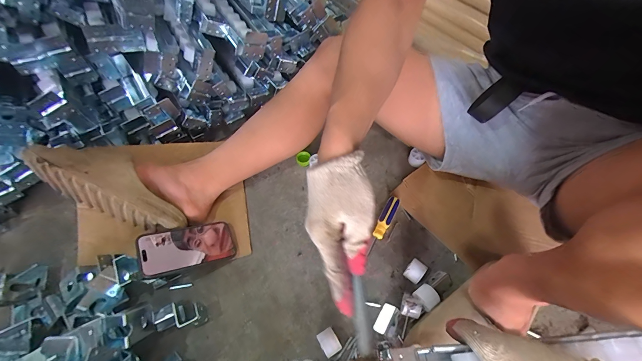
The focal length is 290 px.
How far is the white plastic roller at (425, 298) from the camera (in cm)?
46.8
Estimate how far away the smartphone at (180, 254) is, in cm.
49.0
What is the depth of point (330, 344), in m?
0.424
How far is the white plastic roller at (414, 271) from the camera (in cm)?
48.4
